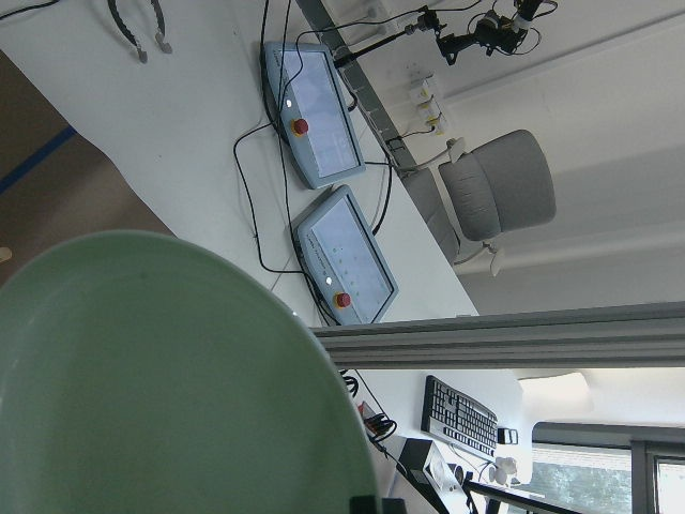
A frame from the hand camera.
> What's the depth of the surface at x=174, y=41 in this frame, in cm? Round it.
81 centimeters
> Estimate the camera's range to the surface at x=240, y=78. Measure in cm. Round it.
92 centimeters
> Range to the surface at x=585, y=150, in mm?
2386 millimeters
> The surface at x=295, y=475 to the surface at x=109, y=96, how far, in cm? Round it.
68 centimeters
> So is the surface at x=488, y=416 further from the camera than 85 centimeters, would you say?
Yes
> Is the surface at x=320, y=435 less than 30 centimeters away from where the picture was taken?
Yes
